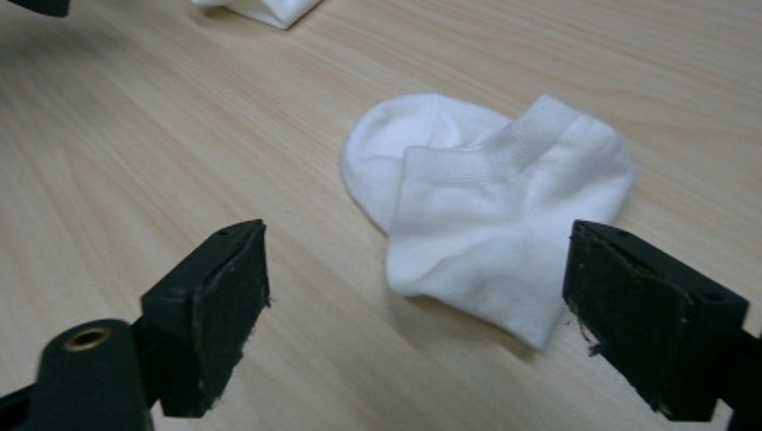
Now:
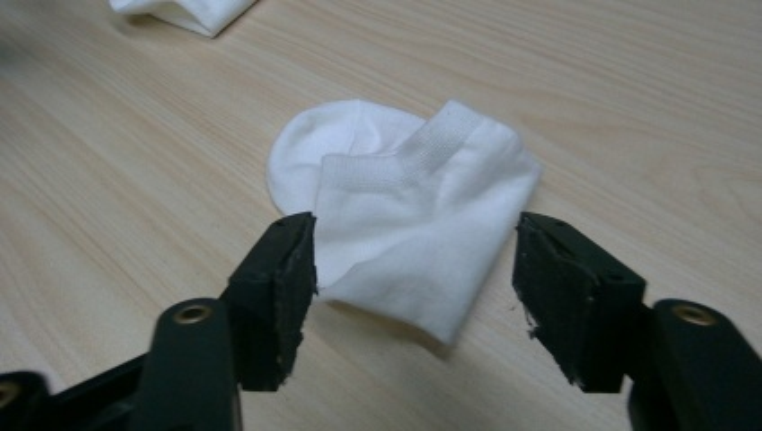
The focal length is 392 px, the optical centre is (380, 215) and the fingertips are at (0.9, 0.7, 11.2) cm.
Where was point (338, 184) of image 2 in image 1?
[423, 176]
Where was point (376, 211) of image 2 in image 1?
[462, 206]
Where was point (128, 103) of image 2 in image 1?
[204, 90]
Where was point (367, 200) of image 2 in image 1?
[452, 194]
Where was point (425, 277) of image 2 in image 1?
[517, 277]
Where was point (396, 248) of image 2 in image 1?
[484, 245]
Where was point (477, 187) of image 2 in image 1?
[570, 187]
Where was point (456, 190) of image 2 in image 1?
[548, 189]
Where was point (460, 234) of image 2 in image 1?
[551, 234]
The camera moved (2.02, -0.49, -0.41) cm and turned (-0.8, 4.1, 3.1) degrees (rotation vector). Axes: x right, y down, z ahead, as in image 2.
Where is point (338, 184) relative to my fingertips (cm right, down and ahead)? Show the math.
In image 1: (423, 176)
Lens distortion: small
With the camera's turn undone = (423, 176) rotated by (0.8, -4.1, -3.1) degrees = (393, 169)
Disparity in x = 393 − 338 = 55 px
Pixels from centre = 393 − 380 = 13 px
Depth = (focal length × move right − pixels from centre × move ahead) ÷ disparity = (392 × 2.02 − 13 × (-0.41)) ÷ 55 = (791.84 − (-5.33)) ÷ 55 = 797.17 ÷ 55 = 14.5 cm
Right of the camera = (x − centre x) × depth ÷ focal length = (338 − 380) × 14.5 ÷ 392 = -1.6 cm
Down from the camera = (y − centre y) × depth ÷ focal length = (184 − 215) × 14.5 ÷ 392 = -1.1 cm
Offset = (right, down, depth) − fingertips = (-1.6, -1.1, 14.5) − (0.9, 0.7, 11.2) = (-2.5, -1.8, 3.3) cm
Would the fingertips close on that exact spot? no
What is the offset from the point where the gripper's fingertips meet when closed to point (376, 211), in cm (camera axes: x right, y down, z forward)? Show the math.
In image 1: (462, 206)
Lens distortion: small
With the camera's turn undone = (462, 206) rotated by (0.8, -4.1, -3.1) degrees = (432, 197)
Disparity in x = 432 − 376 = 56 px
Pixels from centre = 432 − 380 = 52 px
Depth = (focal length × move right − pixels from centre × move ahead) ÷ disparity = (392 × 2.02 − 52 × (-0.41)) ÷ 56 = (791.84 − (-21.32)) ÷ 56 = 813.16 ÷ 56 = 14.5 cm
Right of the camera = (x − centre x) × depth ÷ focal length = (376 − 380) × 14.5 ÷ 392 = -0.1 cm
Down from the camera = (y − centre y) × depth ÷ focal length = (211 − 215) × 14.5 ÷ 392 = -0.1 cm
Offset = (right, down, depth) − fingertips = (-0.1, -0.1, 14.5) − (0.9, 0.7, 11.2) = (-1.0, -0.8, 3.3) cm
Would the fingertips close on that exact spot? no
